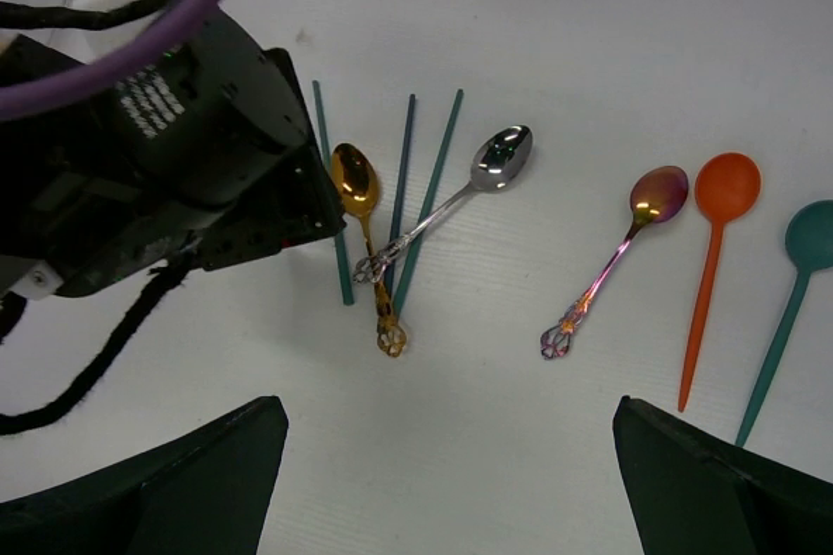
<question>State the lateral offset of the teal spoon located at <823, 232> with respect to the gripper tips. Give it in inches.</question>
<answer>10 inches to the right</answer>
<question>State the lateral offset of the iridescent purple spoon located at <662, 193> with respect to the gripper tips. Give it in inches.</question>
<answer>6 inches to the right</answer>
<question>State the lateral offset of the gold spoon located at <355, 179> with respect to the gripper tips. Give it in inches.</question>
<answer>3 inches to the left</answer>
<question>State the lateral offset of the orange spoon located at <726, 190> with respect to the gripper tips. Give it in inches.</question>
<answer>7 inches to the right</answer>
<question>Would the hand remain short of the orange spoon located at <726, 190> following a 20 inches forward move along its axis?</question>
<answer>no</answer>
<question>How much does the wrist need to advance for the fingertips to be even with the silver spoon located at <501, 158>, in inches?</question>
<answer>approx. 10 inches</answer>
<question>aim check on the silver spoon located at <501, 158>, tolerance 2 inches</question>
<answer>no</answer>
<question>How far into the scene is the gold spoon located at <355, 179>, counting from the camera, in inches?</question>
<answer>approx. 16 inches</answer>
